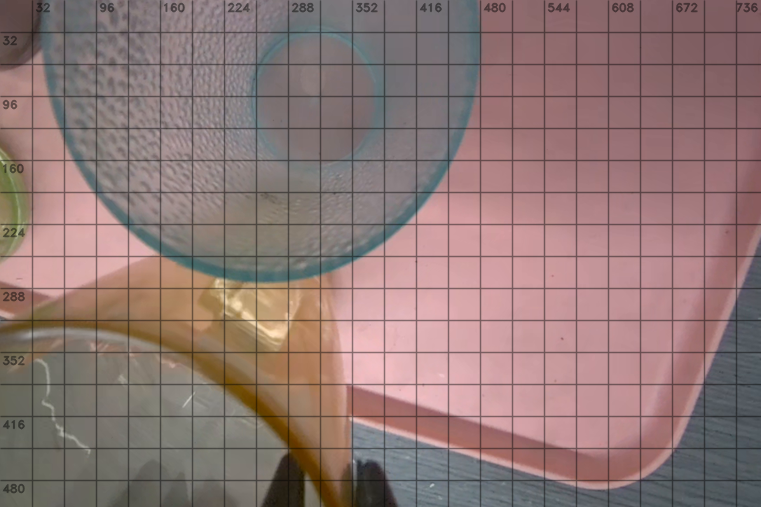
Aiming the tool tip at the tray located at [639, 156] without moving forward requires 5.0 inches right and 0.8 inches up.
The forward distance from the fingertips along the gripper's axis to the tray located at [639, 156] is 4.7 inches.
